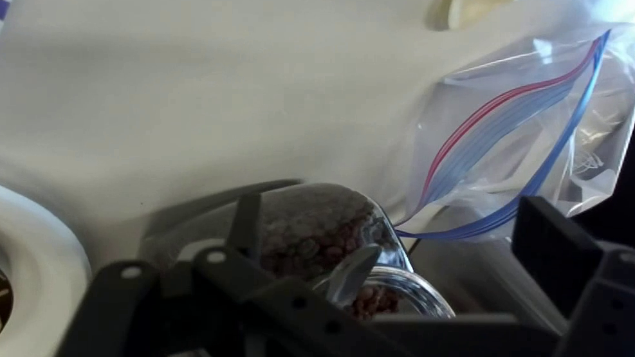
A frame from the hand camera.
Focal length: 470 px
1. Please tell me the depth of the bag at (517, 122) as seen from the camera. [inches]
~12.9 in
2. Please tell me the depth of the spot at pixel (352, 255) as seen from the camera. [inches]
~9.4 in
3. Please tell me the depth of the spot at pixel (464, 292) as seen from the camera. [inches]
~20.2 in
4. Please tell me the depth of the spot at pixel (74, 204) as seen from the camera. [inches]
~9.7 in
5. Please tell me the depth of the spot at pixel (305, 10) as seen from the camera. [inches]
~9.7 in
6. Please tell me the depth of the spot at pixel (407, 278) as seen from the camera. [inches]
~9.9 in
